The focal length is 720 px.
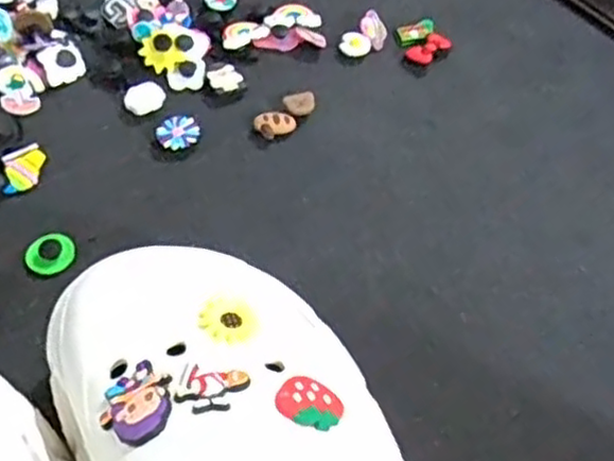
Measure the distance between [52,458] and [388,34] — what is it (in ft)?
1.12

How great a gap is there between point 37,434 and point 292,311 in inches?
4.25

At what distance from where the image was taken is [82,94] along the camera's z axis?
456mm

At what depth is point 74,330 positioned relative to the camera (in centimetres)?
28.4

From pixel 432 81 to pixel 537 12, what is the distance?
109mm

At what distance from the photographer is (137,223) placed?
404mm

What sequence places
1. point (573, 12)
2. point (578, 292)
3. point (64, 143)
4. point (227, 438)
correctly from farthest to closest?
point (573, 12) > point (64, 143) > point (578, 292) > point (227, 438)

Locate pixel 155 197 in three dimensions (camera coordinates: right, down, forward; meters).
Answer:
(-0.086, -0.019, 0.412)

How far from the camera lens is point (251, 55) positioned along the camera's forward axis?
47.3 cm

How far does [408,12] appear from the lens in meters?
0.52

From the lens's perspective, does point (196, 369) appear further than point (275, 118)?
No

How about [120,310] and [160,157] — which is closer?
[120,310]

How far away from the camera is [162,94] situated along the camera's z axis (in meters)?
0.45

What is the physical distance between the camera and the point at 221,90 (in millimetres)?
451

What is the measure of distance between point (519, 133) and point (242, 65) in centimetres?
18.4

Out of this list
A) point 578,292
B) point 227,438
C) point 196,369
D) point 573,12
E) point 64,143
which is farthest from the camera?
point 573,12

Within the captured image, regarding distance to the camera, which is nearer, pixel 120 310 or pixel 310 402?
pixel 310 402

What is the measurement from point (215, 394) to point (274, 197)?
18.0cm

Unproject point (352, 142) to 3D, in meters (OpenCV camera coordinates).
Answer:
(0.029, -0.055, 0.442)

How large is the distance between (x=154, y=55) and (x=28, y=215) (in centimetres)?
12.9

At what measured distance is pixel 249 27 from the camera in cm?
48.3

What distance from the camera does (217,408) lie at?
9.72 inches

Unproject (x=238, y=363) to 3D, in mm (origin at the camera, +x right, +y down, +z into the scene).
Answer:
(-25, 49, 267)
